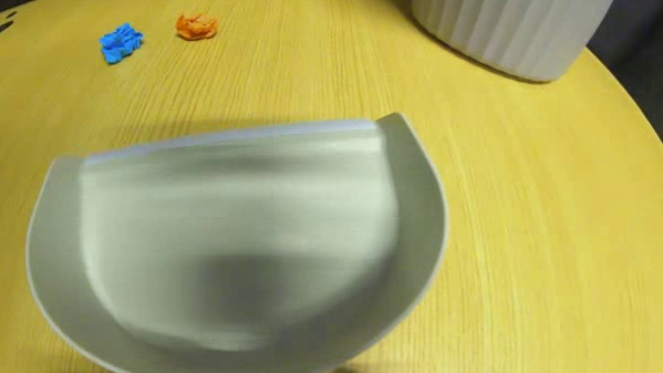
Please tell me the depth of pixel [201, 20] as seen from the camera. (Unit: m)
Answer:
0.284 metres
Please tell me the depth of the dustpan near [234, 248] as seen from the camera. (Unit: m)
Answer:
0.167 metres
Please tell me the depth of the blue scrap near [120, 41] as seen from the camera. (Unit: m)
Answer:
0.263 metres
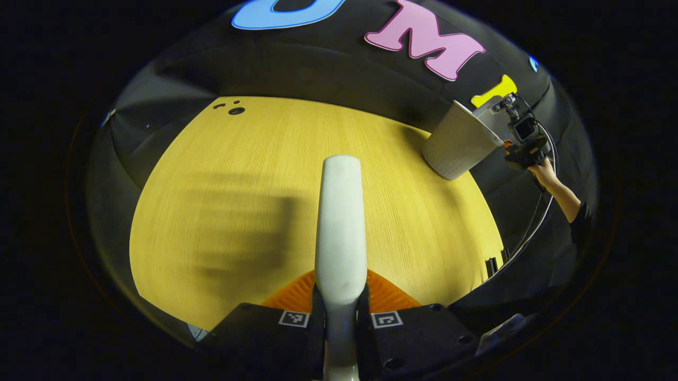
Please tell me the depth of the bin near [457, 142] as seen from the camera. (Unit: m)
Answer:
0.396 metres
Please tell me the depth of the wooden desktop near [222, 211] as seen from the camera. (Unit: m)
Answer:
0.243 metres
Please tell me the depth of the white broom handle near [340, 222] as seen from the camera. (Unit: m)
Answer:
0.120 metres
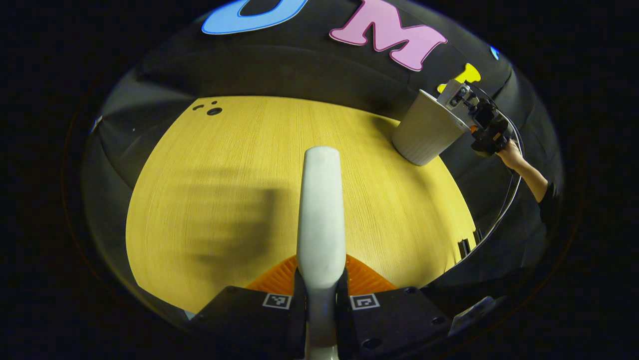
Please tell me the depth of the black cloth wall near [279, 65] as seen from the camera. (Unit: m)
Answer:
0.387 metres
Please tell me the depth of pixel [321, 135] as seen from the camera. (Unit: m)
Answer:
0.450 metres
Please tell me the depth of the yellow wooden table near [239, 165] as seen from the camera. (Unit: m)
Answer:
0.321 metres
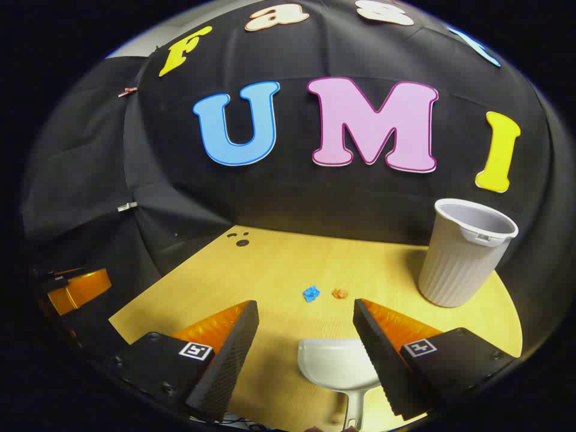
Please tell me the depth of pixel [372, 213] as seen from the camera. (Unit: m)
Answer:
0.589 metres
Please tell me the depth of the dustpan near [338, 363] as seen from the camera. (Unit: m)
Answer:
0.245 metres
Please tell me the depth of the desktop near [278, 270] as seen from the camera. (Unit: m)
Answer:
0.564 metres
